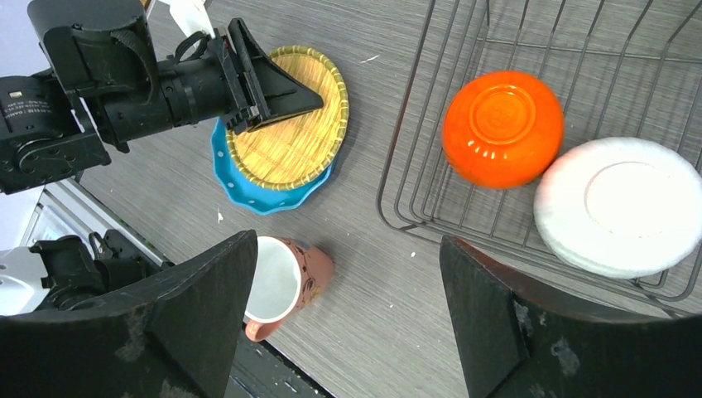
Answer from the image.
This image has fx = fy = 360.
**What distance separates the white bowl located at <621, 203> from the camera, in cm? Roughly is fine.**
It's about 25 cm away.

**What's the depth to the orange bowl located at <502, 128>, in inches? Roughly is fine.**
Approximately 12 in.

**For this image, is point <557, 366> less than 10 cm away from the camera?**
yes

